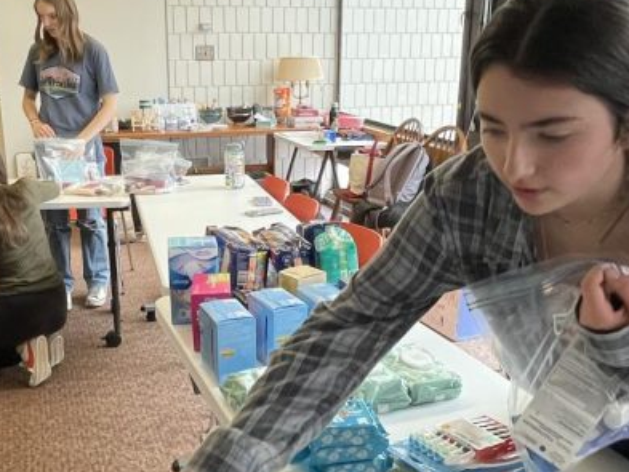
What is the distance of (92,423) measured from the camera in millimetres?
2855

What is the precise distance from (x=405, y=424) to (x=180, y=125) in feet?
16.5

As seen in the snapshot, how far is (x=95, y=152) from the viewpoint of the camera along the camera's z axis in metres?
3.77

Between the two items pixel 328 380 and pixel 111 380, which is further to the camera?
pixel 111 380

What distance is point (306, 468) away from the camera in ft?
3.90

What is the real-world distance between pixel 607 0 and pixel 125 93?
5.81 m

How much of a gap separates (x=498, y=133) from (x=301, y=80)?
5665 mm

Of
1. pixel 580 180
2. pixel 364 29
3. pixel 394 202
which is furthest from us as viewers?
pixel 364 29

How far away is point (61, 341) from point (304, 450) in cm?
245

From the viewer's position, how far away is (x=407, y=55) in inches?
283

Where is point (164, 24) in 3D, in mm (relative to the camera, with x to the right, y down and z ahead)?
(-1259, -1734, 6332)

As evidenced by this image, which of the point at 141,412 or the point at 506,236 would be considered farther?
the point at 141,412

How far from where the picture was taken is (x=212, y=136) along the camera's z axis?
21.0ft

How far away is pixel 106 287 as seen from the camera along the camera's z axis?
422cm

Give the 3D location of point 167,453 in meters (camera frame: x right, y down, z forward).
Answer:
(-0.53, 0.79, 2.65)

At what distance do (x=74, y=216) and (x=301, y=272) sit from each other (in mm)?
2639

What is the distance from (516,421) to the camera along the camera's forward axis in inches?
37.5

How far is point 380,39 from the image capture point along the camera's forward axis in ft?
23.1

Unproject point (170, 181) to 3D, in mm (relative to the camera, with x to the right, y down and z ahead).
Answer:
(-717, -262, 3722)

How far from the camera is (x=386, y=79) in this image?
720cm

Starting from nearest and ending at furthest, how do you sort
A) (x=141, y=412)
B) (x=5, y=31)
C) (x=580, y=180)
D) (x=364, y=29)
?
(x=580, y=180), (x=141, y=412), (x=5, y=31), (x=364, y=29)

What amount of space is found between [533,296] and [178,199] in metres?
2.62

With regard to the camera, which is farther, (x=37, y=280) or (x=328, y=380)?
(x=37, y=280)
